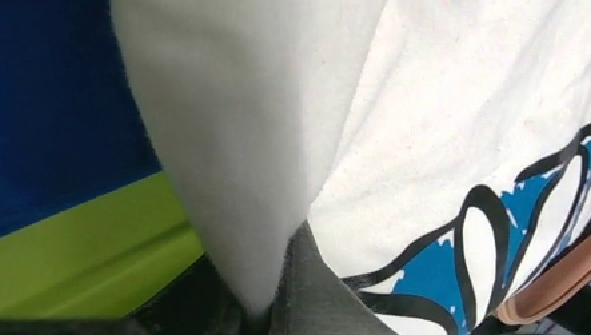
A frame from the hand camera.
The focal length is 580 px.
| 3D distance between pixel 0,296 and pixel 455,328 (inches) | 7.2 |
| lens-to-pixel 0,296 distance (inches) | 9.3 |
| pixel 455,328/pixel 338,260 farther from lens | pixel 455,328 |
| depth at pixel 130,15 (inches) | 4.1 |
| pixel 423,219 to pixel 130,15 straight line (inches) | 4.6 |
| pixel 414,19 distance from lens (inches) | 6.4 |
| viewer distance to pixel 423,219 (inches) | 7.3 |
